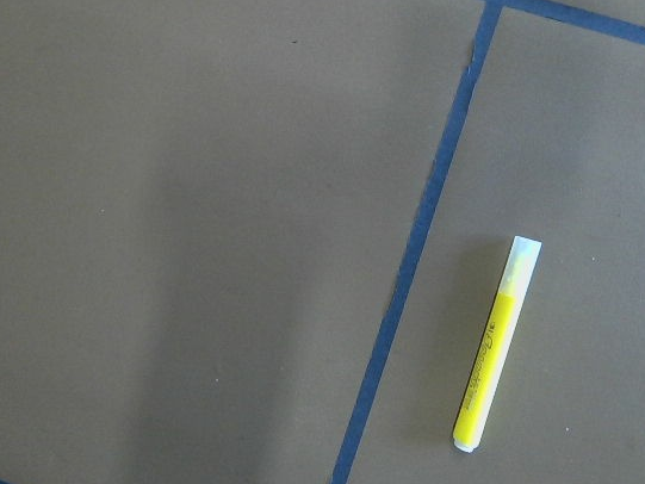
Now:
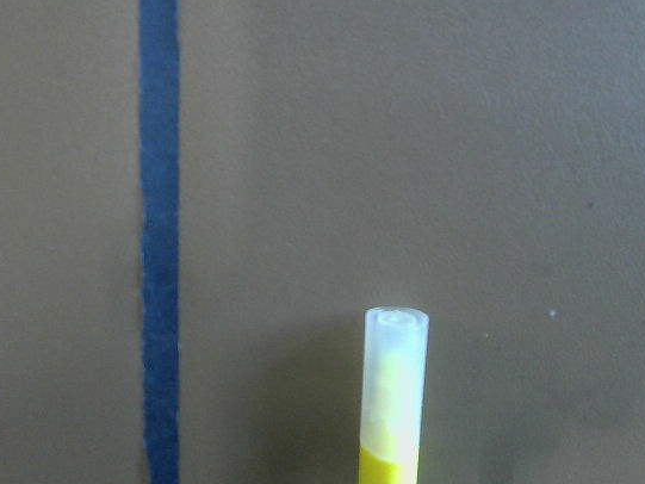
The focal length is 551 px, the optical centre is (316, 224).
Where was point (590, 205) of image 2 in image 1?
[619, 215]
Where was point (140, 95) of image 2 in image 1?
[444, 124]
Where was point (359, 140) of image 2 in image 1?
[528, 164]
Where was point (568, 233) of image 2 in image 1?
[607, 225]
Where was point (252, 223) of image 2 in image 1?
[474, 186]
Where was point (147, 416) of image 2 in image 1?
[401, 260]
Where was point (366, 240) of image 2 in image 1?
[520, 206]
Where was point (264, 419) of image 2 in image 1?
[453, 275]
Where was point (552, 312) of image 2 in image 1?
[593, 258]
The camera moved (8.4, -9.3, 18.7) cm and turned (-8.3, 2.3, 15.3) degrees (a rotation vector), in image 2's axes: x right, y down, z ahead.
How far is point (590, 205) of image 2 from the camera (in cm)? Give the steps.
In image 1: (619, 215)
Lens distortion: small
Corrected for the turn = (619, 215) rotated by (8.3, -2.3, -15.3) degrees = (574, 59)
Parallax in y = 59 - 205 = -146 px
Pixels from centre = 59 - 224 = -165 px
Depth = (focal length × move down - pixels from centre × move ahead) / parallax = (551 × (-9.3) - (-165) × 18.7) / (-146) = (-5124.3 - (-3085.5)) / (-146) = -2038.8 / (-146) = 14.0 cm
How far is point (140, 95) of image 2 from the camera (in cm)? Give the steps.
In image 1: (444, 124)
Lens distortion: small
Corrected for the turn = (444, 124) rotated by (8.3, -2.3, -15.3) degrees = (383, 12)
Parallax in x = 383 - 140 = 243 px
Pixels from centre = 383 - 316 = 67 px
Depth = (focal length × move right - pixels from centre × move ahead) / parallax = (551 × 8.4 - 67 × 18.7) / 243 = (4628.4 - 1252.9) / 243 = 3375.5 / 243 = 13.9 cm
